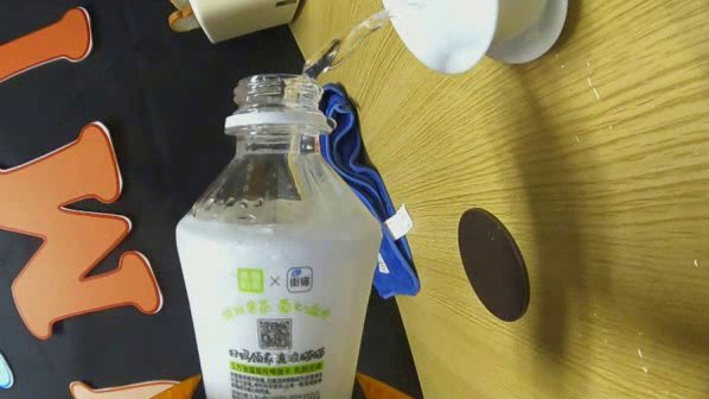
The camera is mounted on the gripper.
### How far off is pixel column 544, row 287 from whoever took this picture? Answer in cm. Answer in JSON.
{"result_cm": 20}

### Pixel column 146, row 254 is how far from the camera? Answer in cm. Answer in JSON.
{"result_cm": 51}

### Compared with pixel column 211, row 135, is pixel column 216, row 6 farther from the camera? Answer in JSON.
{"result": false}

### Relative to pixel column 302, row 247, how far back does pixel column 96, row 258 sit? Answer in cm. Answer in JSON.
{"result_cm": 40}

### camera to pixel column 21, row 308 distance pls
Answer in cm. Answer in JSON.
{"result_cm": 45}

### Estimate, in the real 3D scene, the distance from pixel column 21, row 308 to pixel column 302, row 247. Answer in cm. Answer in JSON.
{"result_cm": 70}

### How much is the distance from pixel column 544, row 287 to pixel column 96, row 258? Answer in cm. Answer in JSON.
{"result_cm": 58}

